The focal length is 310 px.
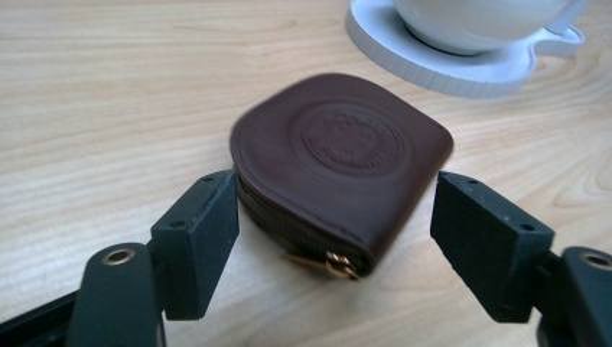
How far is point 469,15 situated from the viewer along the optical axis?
20.9 centimetres

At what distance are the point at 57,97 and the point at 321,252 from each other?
6.64 inches

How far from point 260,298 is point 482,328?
0.095 meters

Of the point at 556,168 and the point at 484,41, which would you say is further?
the point at 484,41

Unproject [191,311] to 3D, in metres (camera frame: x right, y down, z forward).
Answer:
(-0.026, 0.031, 0.070)

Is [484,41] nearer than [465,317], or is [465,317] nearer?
[465,317]

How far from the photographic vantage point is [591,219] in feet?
0.597

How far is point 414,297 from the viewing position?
13.6 centimetres

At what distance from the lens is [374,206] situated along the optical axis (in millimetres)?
125

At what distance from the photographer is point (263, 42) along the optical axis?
24.1cm

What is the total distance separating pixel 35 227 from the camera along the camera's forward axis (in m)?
0.127

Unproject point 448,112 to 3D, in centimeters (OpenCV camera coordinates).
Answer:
(10.2, -4.4, 22.5)

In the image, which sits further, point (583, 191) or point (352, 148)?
point (583, 191)

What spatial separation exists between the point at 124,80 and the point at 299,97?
11.2cm

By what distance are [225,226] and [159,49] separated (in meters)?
0.178

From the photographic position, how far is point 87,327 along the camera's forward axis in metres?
0.047

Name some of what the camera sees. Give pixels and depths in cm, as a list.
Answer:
- brown leather pouch [339, 166]: 13.5 cm

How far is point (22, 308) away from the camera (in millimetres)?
109
